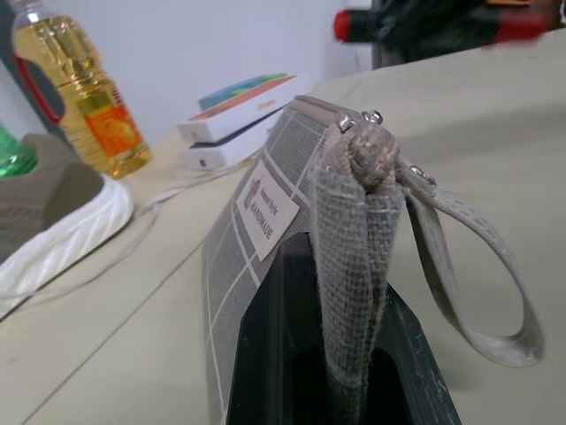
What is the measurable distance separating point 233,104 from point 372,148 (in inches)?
16.18

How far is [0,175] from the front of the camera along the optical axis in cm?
27.7

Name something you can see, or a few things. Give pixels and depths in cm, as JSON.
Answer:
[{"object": "grey fabric", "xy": [257, 212], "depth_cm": 15.0}]

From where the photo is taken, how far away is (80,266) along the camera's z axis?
1.006 ft

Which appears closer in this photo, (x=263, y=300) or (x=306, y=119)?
(x=263, y=300)

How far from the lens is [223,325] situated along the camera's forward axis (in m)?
0.151

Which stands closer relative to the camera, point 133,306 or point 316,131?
point 316,131

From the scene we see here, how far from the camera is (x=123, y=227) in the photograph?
352 mm

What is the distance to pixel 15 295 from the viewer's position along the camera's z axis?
271 millimetres

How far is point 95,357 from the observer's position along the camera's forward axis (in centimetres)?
19.8

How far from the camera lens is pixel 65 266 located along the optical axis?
0.999ft

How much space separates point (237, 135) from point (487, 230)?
0.374m

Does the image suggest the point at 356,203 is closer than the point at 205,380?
Yes

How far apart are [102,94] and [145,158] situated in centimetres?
10.9

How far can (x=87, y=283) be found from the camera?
276 mm

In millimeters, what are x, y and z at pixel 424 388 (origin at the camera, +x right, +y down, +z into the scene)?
(22, 28, 54)

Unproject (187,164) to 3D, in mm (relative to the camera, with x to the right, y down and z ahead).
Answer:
(-124, -63, 450)

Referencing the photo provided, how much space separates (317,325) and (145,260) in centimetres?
24.9
